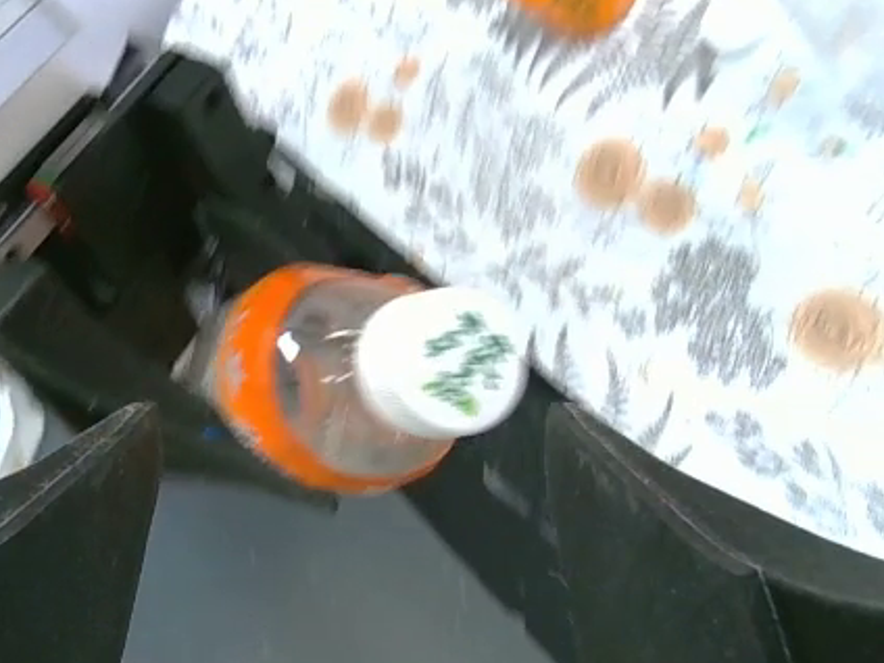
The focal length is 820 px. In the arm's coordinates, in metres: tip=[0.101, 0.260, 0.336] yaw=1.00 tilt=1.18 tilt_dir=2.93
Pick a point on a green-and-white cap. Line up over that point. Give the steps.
Green-and-white cap: at (438, 353)
Going straight down, the gripper lands at: (399, 427)
Offset right in the image ≈ 0.011 m
Offset up in the image ≈ 0.013 m
Image right, in the arm's axes = (cos(yaw), sin(yaw)) = (cos(1.00), sin(1.00)) = (0.540, 0.841)
Image up, in the arm's axes = (-sin(yaw), cos(yaw)) = (-0.841, 0.540)
Move = offset right · image right + offset up · image up = 0.011 · (0.540, 0.841) + 0.013 · (-0.841, 0.540) = (-0.005, 0.016) m
Goal = tip + move = (0.101, 0.260) + (-0.005, 0.016) = (0.096, 0.276) m
Length of the move = √((-0.005)² + 0.016²) = 0.017 m
Already lined up (within 0.02 m)? 0.017 < 0.02, so yes
